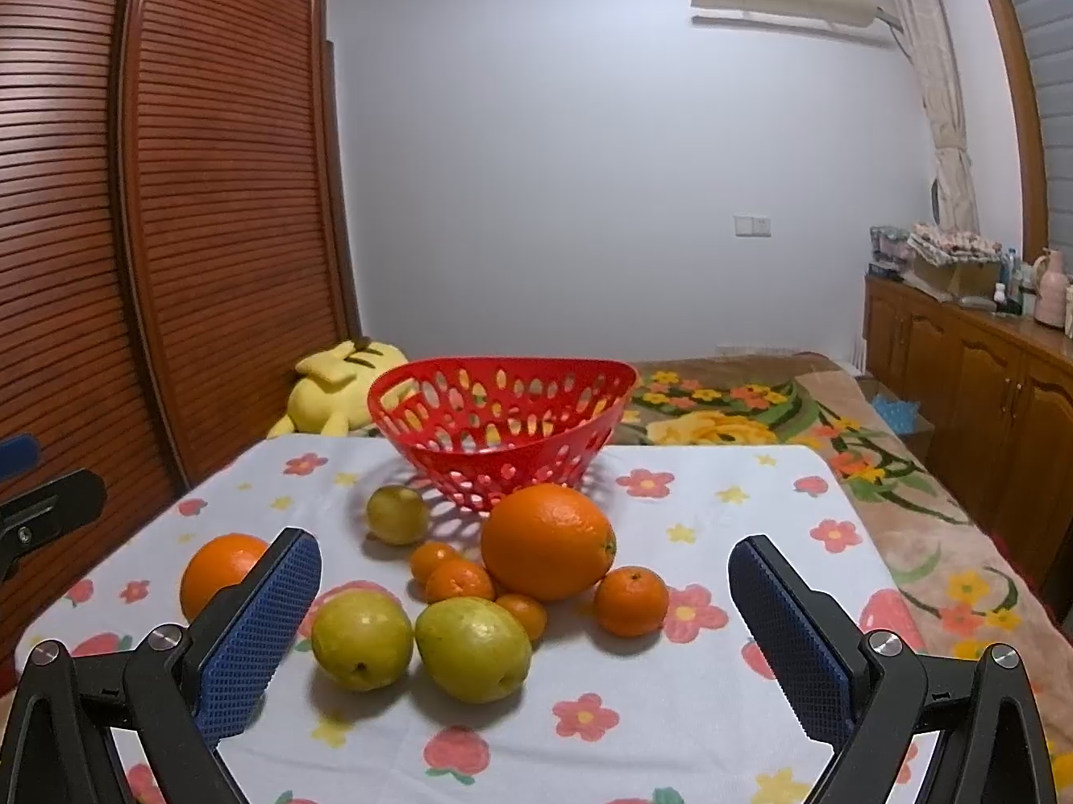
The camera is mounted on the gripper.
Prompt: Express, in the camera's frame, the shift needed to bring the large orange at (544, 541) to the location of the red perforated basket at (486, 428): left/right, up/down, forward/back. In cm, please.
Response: Left by 5.4 centimetres, up by 4.8 centimetres, forward by 25.7 centimetres.

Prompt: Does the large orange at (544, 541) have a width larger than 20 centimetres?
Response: No.

